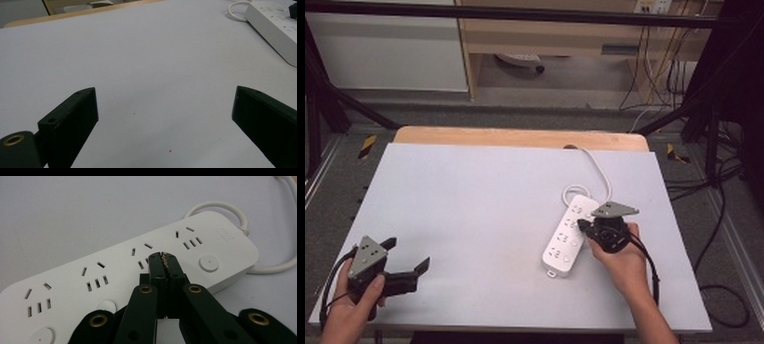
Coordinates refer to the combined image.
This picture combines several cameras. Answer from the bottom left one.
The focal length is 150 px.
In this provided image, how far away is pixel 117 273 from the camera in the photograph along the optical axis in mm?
116

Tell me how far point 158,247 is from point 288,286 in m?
0.14

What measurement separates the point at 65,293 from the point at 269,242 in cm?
21.8

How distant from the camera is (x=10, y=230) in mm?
191

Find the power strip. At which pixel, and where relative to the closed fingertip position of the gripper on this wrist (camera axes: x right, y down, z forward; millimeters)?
(87, 278), offset (-54, 7, 3)

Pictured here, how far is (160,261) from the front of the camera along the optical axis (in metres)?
0.09

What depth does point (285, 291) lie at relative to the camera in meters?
0.14

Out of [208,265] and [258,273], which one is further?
[258,273]

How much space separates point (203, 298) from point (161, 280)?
22mm

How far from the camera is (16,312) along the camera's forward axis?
103 millimetres

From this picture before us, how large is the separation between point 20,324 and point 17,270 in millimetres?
85

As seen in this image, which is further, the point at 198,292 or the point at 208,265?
the point at 208,265

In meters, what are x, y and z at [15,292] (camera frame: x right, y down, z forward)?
(-0.097, 0.024, 0.111)

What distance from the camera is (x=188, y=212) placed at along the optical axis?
18.9 centimetres

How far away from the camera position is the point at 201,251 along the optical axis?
0.410 ft

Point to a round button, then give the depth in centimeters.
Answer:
(209,262), 11.8 centimeters

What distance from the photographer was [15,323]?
0.10 meters

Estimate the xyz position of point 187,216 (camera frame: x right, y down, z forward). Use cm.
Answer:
(4.8, -5.4, 18.8)

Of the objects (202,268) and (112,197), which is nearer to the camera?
(202,268)
